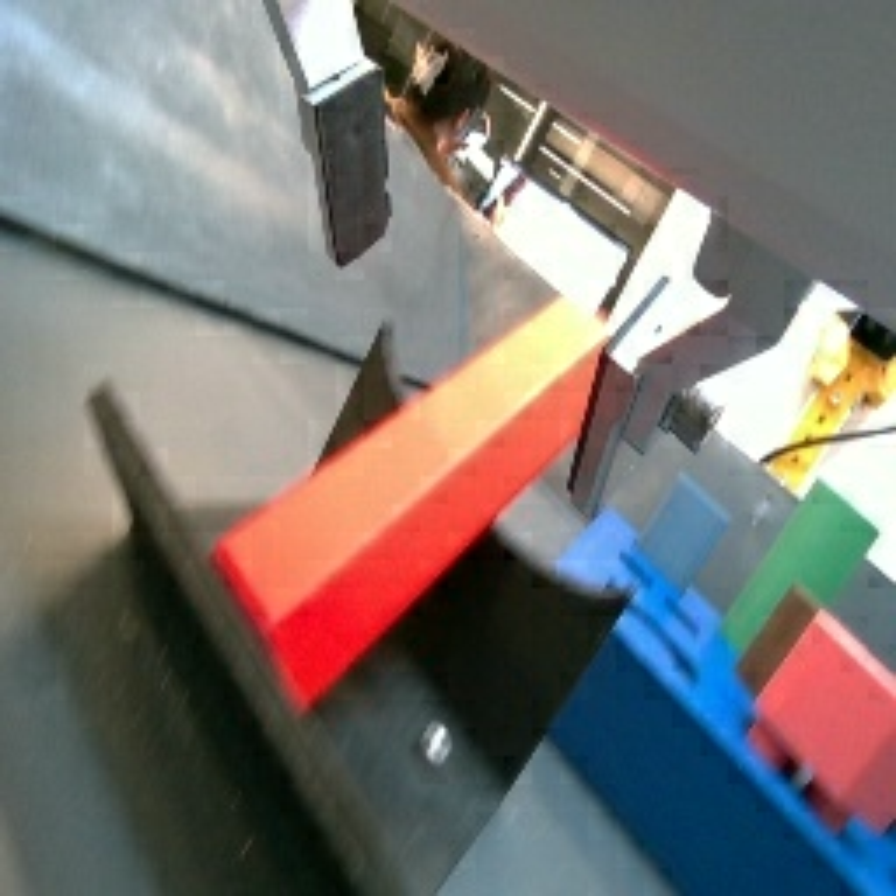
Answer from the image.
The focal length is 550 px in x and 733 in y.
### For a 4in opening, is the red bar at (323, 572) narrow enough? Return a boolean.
True

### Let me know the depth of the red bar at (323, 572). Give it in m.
Around 0.129m

